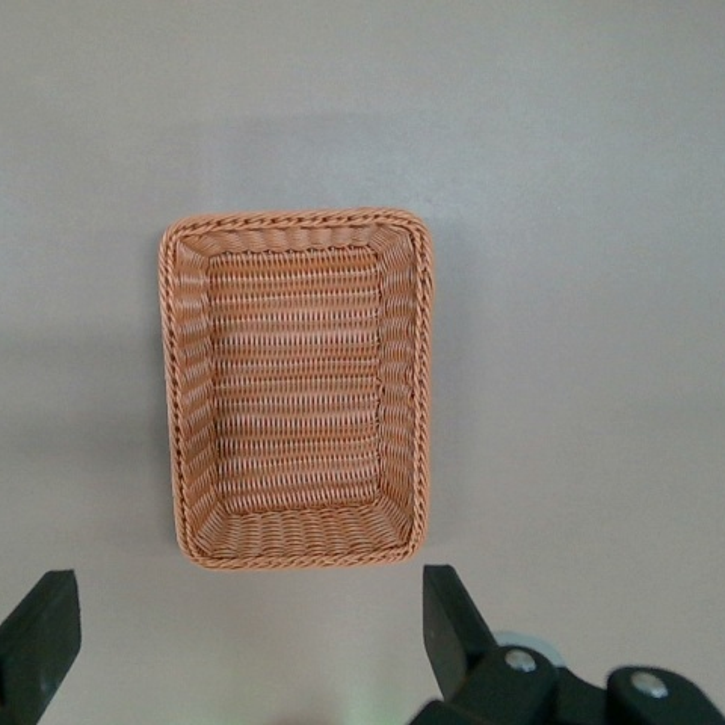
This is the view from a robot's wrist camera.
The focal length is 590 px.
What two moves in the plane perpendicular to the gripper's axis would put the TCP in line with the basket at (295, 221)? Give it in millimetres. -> 19mm right, 145mm up
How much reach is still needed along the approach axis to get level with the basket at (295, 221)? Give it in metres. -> about 0.37m
